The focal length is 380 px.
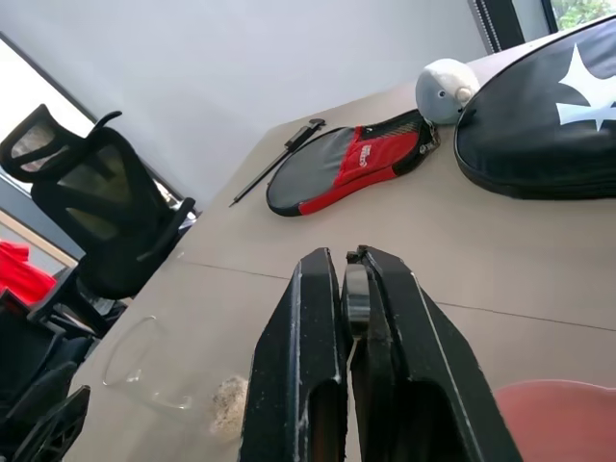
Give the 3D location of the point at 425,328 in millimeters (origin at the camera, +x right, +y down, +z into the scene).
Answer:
(21, 17, 65)

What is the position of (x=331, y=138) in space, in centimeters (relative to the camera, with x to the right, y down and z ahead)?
(4.6, -14.9, 61.2)

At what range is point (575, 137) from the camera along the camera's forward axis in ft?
0.965

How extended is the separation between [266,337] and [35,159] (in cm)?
131.8

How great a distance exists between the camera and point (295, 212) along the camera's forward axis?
53.4 cm

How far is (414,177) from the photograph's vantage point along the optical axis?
440 mm

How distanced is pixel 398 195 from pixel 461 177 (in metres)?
0.071

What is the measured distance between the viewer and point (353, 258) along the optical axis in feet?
0.308

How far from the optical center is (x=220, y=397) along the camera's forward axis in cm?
35.8

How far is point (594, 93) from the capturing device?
12.08 inches

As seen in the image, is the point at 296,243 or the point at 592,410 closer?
the point at 592,410

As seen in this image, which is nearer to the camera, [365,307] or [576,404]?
[365,307]

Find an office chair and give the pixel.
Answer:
(97, 206)

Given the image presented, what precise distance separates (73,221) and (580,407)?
1420 millimetres

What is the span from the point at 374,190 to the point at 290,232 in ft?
0.436

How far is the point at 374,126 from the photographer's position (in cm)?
53.8

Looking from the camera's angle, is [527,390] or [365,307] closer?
[365,307]

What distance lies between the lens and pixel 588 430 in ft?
0.584
